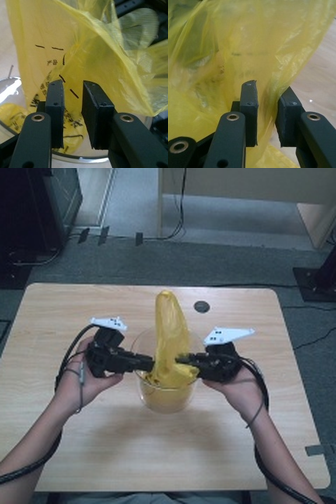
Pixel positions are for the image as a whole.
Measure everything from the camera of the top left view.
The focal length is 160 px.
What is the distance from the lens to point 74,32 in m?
0.14

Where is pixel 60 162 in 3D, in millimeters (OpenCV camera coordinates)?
(-35, 117, 227)

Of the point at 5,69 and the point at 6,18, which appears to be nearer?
the point at 5,69

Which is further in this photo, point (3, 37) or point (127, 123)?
point (3, 37)

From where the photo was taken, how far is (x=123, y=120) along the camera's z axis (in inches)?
2.92

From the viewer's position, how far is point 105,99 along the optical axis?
0.09 m

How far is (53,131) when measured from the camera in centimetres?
7.8

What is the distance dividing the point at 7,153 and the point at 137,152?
0.05 meters

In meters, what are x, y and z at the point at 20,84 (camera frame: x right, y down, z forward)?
(-0.109, 0.001, 0.254)

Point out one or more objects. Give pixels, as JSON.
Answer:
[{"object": "bag", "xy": [122, 52]}]

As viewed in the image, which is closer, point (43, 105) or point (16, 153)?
point (16, 153)

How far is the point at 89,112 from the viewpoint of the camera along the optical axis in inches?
3.57

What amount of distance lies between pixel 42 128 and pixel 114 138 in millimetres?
34

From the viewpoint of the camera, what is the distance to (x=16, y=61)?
27.4 cm

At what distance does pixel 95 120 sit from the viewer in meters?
0.08

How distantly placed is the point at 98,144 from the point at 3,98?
19.4cm

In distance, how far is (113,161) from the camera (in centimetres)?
7.3

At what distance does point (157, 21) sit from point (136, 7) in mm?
29
